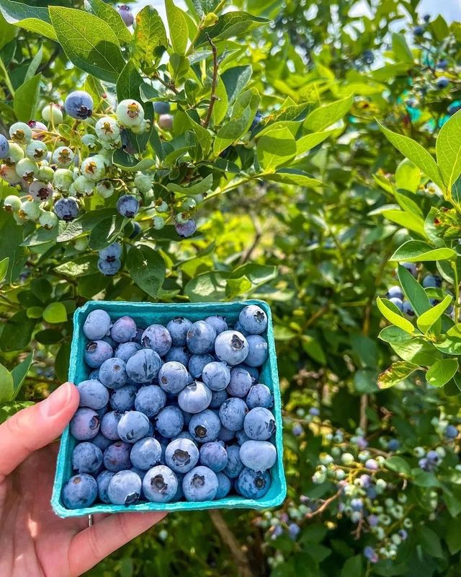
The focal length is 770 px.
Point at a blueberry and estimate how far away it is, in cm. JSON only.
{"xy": [80, 491], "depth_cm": 37.2}
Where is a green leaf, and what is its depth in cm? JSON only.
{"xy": [88, 42], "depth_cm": 40.3}
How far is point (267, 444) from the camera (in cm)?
39.0
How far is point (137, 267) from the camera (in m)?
0.447
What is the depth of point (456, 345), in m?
0.409
